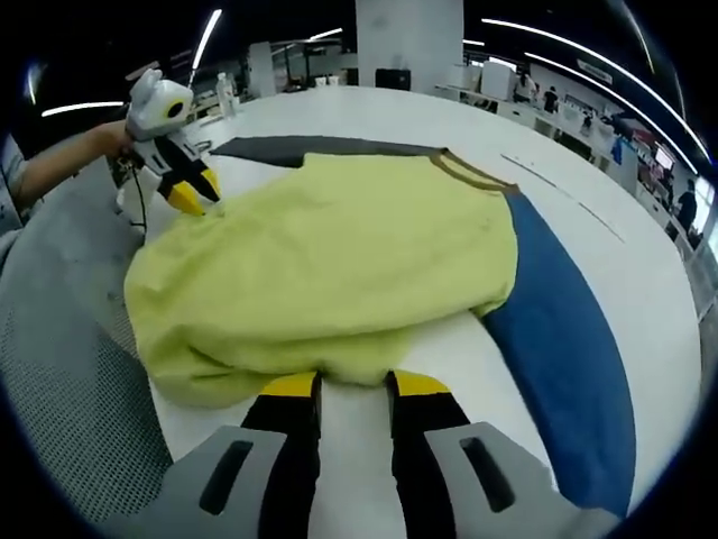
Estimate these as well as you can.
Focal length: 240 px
Which of these is closer to the viewer: the point at (254, 81) or the garment at (337, 258)?
The garment at (337, 258).
depth from camera for the point at (439, 426)
Round it.
6 centimetres.
how much farther is the point at (198, 101) compared to the point at (323, 80)
Round it.
209 centimetres.
The point at (412, 271) — depth? Round it.
15 centimetres.
Determine the distance from the garment at (337, 258) to the point at (439, 426). Round it.
13 centimetres.
Need depth of the point at (311, 194) from the camera. Round it.
23 centimetres.
Let me know the depth of the point at (521, 222). Round it.
20 centimetres.
